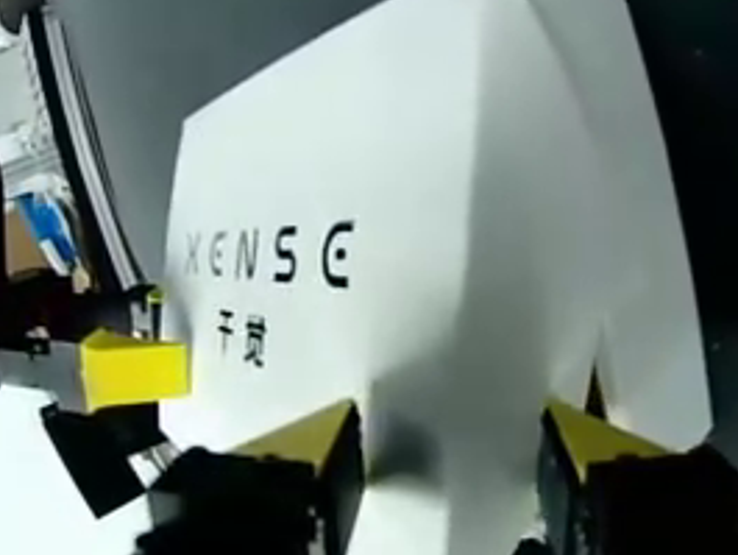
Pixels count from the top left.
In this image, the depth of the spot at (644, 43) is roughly 4.7 inches.
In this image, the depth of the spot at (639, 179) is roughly 4.8 inches.
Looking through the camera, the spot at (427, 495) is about 4.5 inches away.
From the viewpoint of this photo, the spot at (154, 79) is 15.5 inches away.
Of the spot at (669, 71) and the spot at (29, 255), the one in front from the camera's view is the spot at (669, 71).
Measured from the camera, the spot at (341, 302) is 5.5 inches away.
